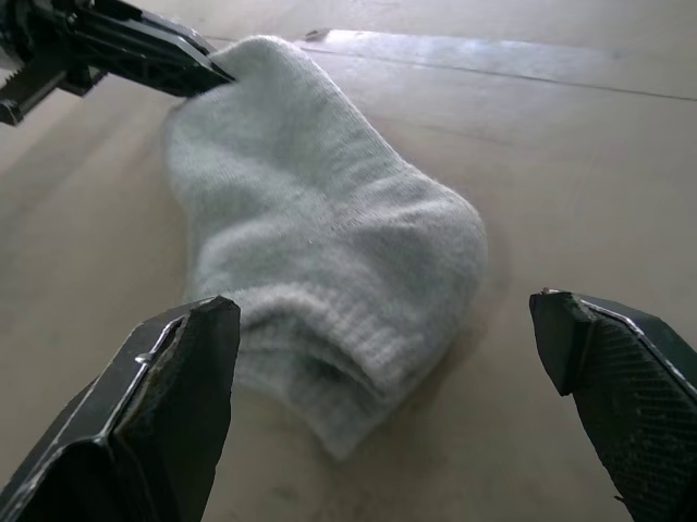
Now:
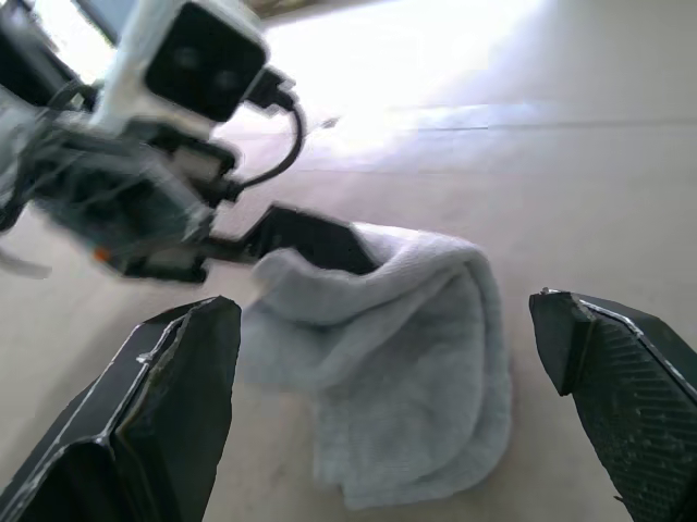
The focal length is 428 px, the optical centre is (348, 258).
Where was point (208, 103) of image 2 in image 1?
out of view
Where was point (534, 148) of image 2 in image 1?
[605, 124]
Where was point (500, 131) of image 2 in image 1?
[556, 88]
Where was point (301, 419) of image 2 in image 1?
hidden
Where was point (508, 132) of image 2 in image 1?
[567, 92]
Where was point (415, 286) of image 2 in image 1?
moved
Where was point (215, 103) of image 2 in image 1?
out of view
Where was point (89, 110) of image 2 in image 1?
out of view
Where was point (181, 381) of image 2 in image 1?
on the gripper
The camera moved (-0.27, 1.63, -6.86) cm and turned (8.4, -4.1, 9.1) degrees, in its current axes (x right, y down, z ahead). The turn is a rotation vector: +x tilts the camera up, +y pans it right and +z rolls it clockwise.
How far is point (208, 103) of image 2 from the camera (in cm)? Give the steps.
Same point in image 1: out of view, so can't triangulate
Depth by eye ≈ 16.6 cm
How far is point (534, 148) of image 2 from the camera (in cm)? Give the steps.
Same point in image 1: (605, 124)
Lens distortion: small
With the camera's turn undone = (605, 124) rotated by (-8.4, 4.1, -9.1) degrees = (616, 145)
Disparity in x = 616 - 534 = 82 px
Pixels from centre = 616 - 348 = 268 px
Depth = (focal length × move right - pixels from centre × move ahead) / disparity = (428 × (-0.27) - 268 × (-6.86)) / 82 = (-115.56 - (-1838.48)) / 82 = 1722.92 / 82 = 21.0 cm
